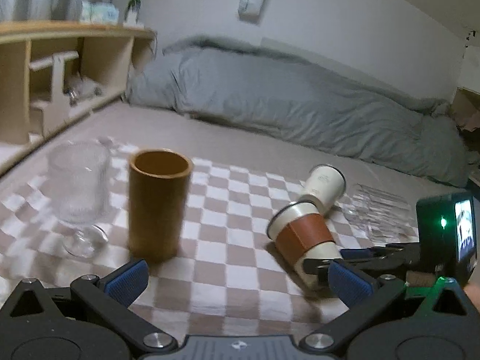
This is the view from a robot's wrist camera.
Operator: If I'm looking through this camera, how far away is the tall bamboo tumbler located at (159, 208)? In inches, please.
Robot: 10.9
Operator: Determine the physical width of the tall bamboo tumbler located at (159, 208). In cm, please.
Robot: 6.3
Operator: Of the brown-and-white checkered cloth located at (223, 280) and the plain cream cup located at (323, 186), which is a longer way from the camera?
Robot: plain cream cup
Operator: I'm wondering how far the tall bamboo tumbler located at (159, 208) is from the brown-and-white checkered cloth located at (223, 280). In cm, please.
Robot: 11.8
